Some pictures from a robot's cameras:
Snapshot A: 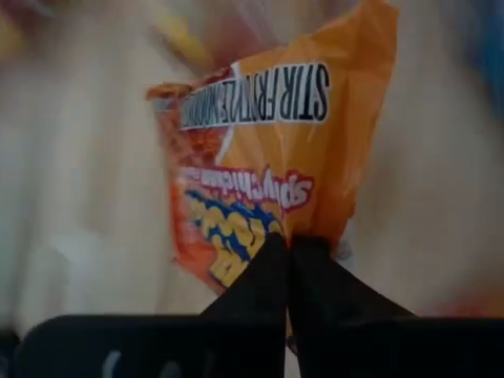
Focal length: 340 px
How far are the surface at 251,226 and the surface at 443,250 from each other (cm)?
About 14.9 cm
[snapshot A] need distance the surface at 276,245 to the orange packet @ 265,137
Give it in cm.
About 3.4 cm
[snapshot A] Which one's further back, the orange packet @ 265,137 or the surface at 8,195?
The surface at 8,195
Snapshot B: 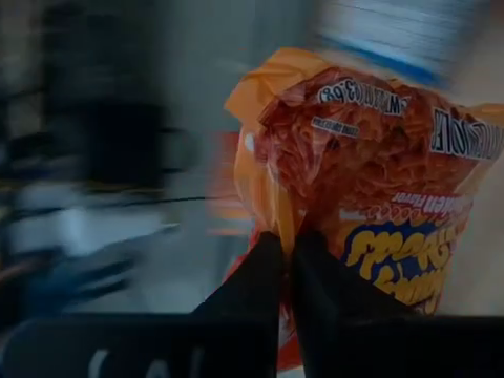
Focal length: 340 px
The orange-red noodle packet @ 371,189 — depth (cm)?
About 10.5 cm
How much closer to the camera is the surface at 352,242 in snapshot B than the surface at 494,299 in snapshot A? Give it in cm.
8.5 cm
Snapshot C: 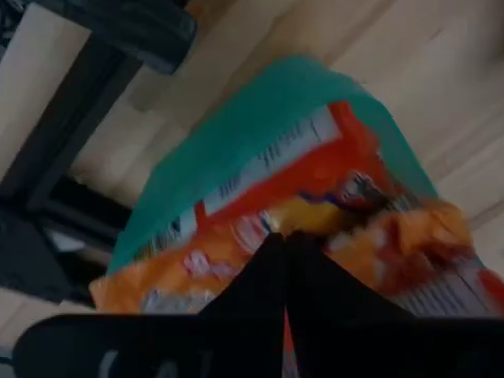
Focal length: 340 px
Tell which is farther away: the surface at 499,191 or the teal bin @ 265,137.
The surface at 499,191
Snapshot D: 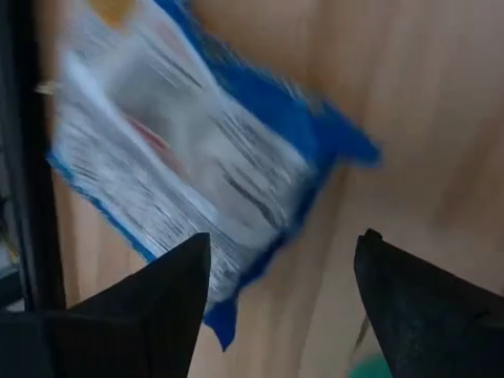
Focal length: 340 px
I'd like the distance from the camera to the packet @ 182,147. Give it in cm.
About 11.3 cm
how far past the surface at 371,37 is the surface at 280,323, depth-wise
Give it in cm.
About 4.7 cm
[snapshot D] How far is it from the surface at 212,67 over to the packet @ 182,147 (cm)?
About 2.7 cm
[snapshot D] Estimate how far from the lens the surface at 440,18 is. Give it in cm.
About 10.3 cm
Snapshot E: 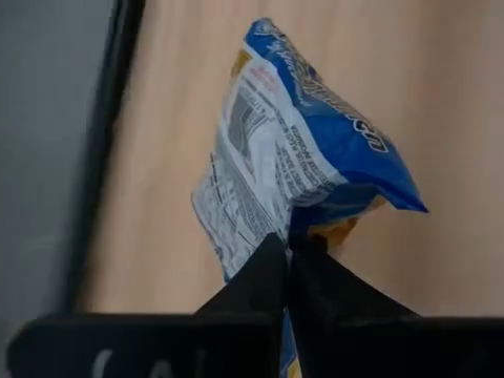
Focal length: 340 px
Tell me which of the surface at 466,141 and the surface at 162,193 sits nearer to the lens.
The surface at 466,141
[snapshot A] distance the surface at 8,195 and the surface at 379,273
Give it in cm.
About 35.0 cm
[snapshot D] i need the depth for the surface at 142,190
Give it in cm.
About 12.8 cm
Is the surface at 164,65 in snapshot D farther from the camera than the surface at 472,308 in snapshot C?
Yes
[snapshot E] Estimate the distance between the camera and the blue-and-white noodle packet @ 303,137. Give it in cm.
About 9.3 cm
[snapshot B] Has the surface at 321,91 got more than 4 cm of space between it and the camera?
Yes
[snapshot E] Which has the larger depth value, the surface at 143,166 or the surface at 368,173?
The surface at 143,166
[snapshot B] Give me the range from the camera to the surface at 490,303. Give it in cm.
About 28.5 cm
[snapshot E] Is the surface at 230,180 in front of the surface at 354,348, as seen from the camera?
No
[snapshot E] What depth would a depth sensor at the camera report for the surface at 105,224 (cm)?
About 30.6 cm
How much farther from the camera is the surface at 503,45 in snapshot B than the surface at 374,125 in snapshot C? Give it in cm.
16.2 cm
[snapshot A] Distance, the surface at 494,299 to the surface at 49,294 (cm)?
About 35.5 cm
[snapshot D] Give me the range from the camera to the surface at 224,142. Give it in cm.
About 10.5 cm
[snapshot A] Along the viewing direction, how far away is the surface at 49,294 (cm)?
About 31.7 cm
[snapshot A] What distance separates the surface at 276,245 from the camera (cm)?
About 9.4 cm
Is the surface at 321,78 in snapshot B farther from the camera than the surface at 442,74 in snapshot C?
No
